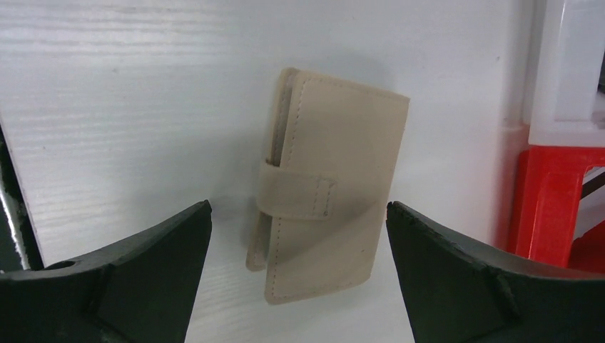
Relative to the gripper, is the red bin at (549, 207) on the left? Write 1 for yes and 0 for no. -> 0
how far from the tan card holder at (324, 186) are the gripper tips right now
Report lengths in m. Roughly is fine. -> 0.02 m
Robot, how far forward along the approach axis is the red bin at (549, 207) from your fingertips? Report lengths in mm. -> 25 mm
